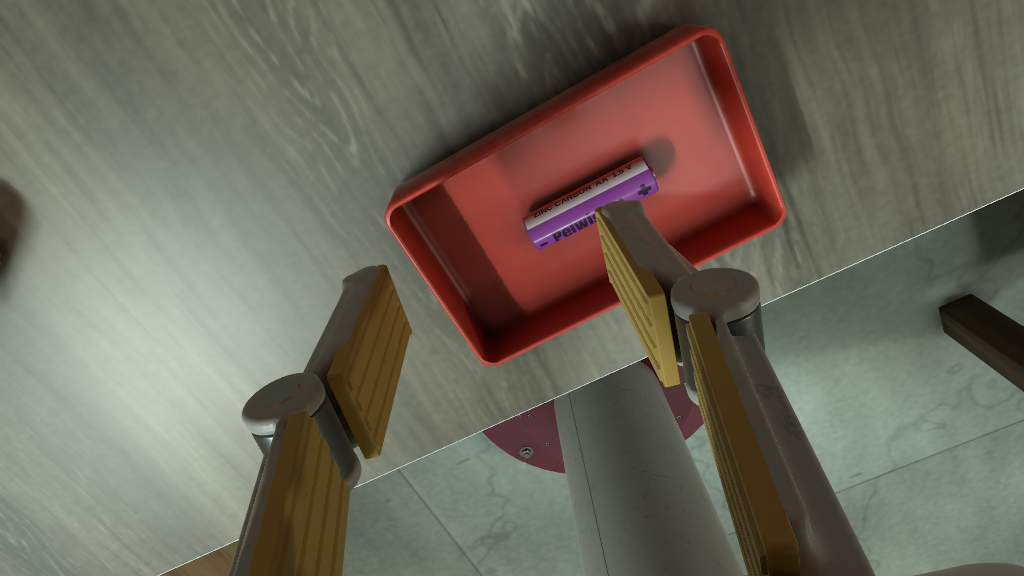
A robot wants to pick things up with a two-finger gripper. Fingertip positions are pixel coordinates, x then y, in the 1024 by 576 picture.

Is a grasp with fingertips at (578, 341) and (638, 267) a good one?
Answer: No

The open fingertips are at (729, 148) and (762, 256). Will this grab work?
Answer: No

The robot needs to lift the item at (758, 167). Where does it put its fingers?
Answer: [[523, 90], [630, 294]]

